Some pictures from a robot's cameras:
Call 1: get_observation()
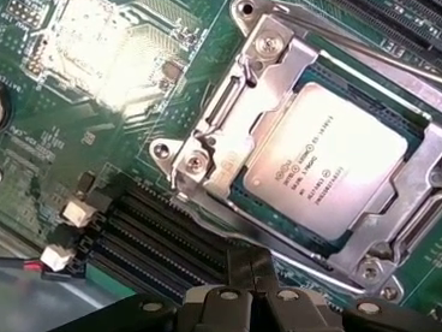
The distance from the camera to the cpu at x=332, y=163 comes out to 15 cm.
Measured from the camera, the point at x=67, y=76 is 16 cm away.
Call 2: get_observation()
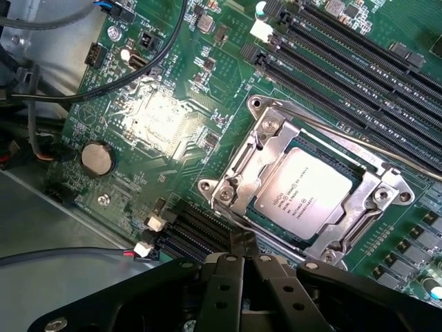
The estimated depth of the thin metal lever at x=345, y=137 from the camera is 12 cm.
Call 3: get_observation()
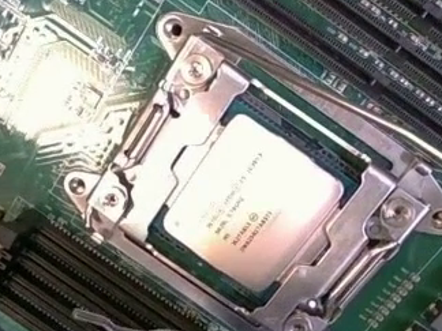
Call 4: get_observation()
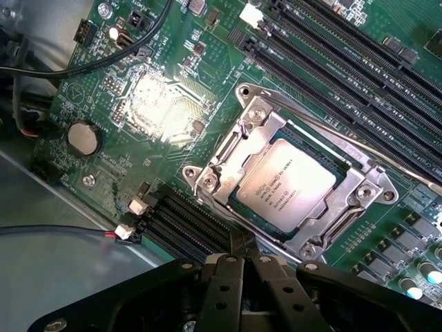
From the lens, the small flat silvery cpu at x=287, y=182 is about 14 cm away.
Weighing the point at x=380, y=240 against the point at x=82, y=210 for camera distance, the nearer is the point at x=380, y=240.
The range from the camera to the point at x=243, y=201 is 15 cm.
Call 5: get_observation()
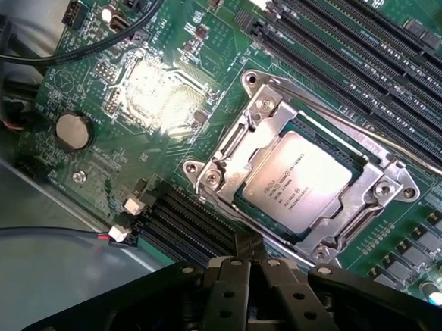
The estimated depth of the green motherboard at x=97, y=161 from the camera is 17 cm.
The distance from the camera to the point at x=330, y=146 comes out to 14 cm.
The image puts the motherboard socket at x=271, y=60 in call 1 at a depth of 15 cm.
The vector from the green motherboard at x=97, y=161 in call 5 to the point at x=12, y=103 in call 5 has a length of 5 cm.
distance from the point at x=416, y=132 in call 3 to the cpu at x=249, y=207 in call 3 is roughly 5 cm
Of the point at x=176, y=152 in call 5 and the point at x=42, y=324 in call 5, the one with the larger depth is the point at x=176, y=152 in call 5.
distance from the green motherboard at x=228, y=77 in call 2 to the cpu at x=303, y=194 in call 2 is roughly 7 cm
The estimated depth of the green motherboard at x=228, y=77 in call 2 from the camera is 14 cm.
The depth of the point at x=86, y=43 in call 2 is 17 cm.
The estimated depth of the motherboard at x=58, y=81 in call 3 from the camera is 16 cm.
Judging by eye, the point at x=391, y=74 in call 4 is 13 cm from the camera.
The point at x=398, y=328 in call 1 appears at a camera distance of 10 cm.
